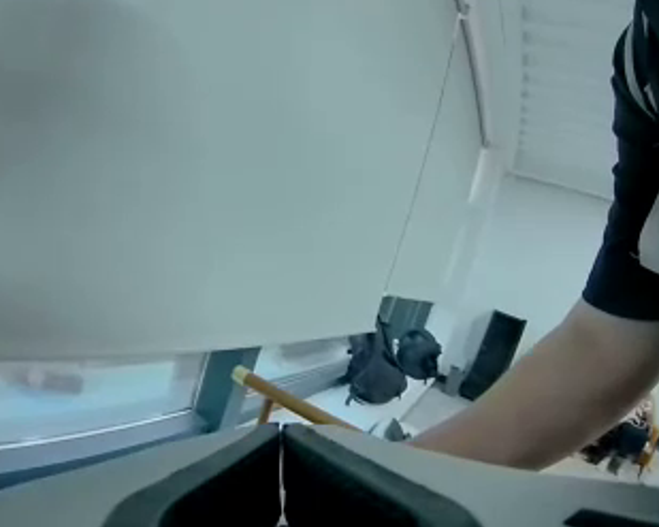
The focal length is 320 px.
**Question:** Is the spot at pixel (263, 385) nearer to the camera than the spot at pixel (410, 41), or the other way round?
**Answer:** spot at pixel (263, 385)

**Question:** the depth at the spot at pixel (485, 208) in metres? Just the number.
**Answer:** 3.46

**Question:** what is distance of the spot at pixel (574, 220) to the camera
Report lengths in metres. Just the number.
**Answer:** 3.60

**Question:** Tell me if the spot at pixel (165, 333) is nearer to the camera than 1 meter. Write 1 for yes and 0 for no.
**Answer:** 1

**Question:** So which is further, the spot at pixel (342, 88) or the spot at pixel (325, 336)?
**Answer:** spot at pixel (325, 336)

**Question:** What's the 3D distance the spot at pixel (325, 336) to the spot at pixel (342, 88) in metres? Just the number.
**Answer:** 0.83

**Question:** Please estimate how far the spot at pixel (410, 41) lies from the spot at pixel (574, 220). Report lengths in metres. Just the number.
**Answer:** 3.66

